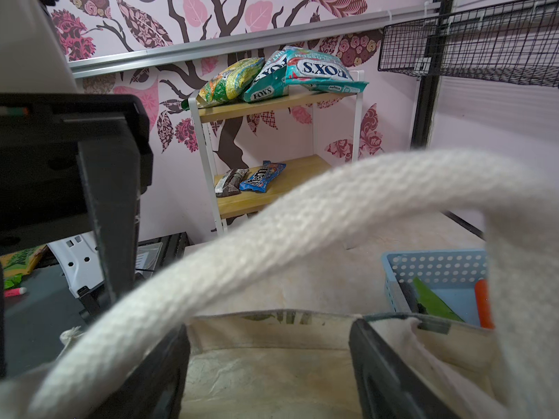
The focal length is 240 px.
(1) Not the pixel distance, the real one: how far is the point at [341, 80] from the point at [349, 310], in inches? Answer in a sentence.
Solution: The Euclidean distance from the point at [341, 80] to the point at [349, 310] measures 14.7 inches.
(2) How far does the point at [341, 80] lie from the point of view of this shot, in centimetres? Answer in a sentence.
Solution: Seen from the camera, the point at [341, 80] lies at a depth of 37.3 centimetres.
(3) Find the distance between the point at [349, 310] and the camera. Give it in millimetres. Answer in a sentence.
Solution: The camera is separated from the point at [349, 310] by 441 millimetres.
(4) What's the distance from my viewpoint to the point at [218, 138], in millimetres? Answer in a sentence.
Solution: From the viewpoint of this photo, the point at [218, 138] is 603 millimetres away.
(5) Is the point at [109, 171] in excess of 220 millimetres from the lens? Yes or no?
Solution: no
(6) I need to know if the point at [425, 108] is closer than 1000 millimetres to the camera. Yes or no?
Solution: yes
